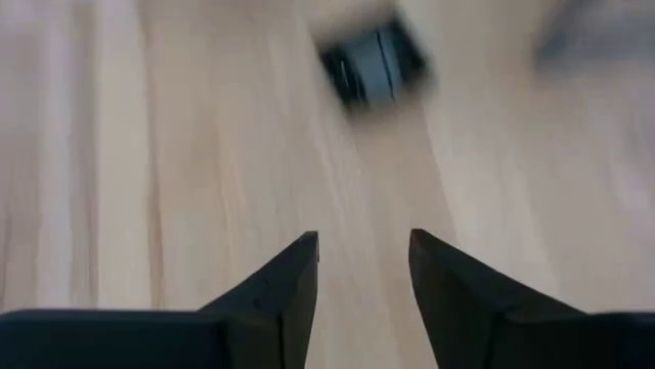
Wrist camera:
- dist the plate at [375, 64] to the spot at pixel [305, 41]? I need it in inches.
= 2.0
- distance from camera to the spot at pixel [372, 117]? I need it in inches.
= 8.1
- Is the plate at [375, 64] out past 20 inches from the camera? Yes or no?
= No
- Measure the spot at pixel [372, 117] to the spot at pixel [182, 164], straight line. I need it in inches.
= 4.9
- How far away does the spot at pixel [305, 41] sit from the point where this was shot? I need it in inches.
= 8.7
